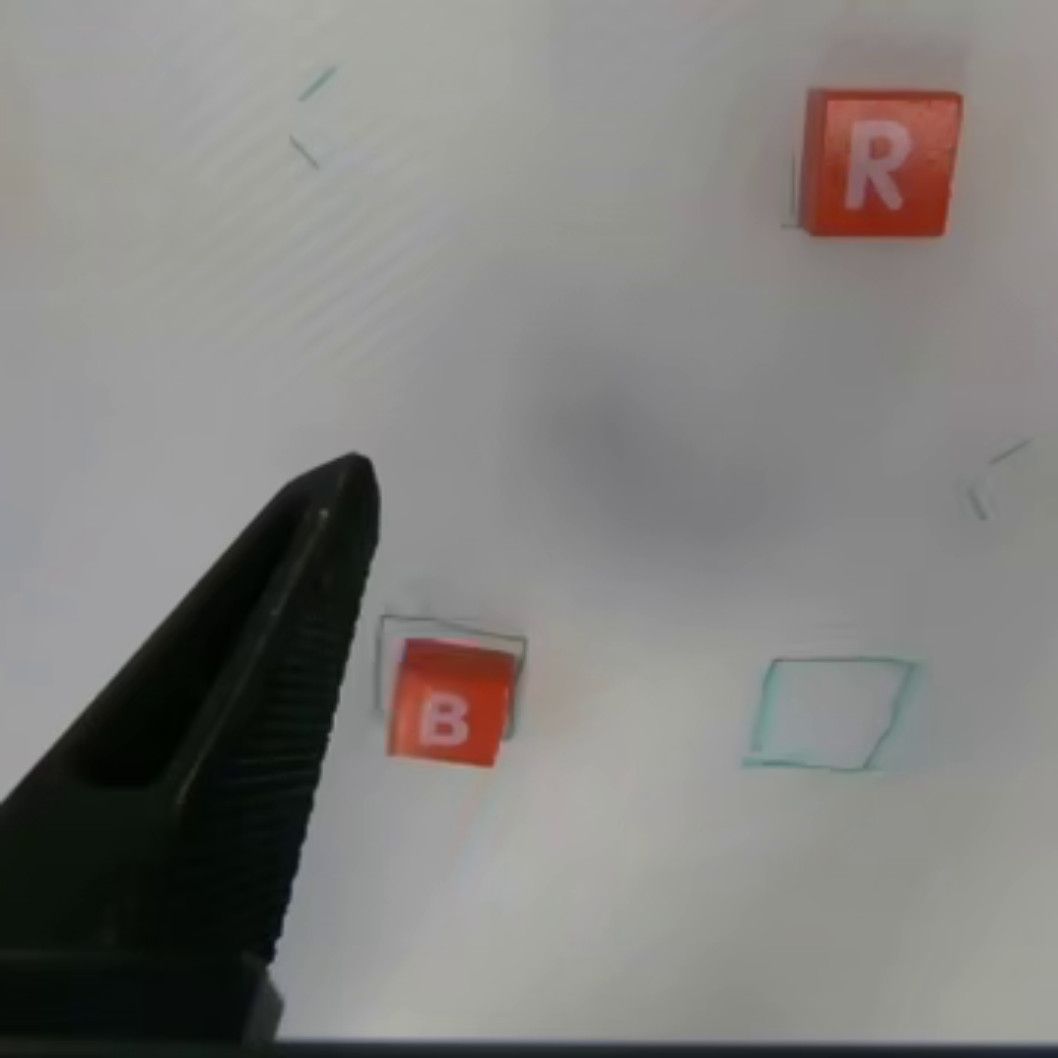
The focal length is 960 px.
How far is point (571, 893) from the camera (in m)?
0.307
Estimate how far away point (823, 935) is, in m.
0.326
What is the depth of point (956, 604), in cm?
26.8
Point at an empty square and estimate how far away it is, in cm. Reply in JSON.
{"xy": [834, 713], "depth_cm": 28.3}
